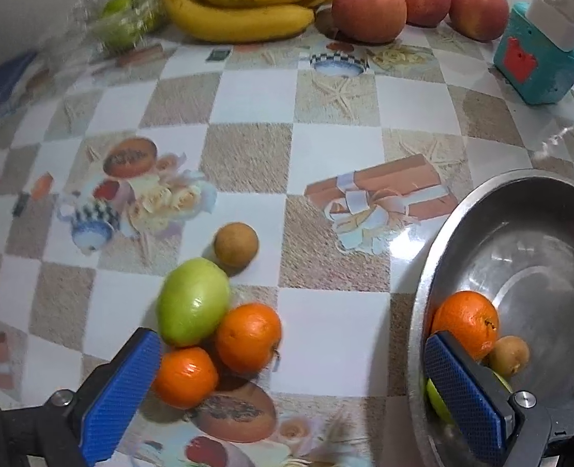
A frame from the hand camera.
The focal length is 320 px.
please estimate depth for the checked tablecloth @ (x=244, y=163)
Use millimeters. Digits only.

222

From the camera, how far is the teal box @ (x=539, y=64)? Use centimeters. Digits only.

19.2

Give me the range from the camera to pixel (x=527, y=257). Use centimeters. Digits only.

17.9

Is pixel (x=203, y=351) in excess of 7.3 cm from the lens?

yes

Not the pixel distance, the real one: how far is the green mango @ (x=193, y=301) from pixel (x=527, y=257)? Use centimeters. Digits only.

22.1

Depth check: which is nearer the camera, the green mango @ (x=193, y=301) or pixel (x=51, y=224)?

green mango @ (x=193, y=301)

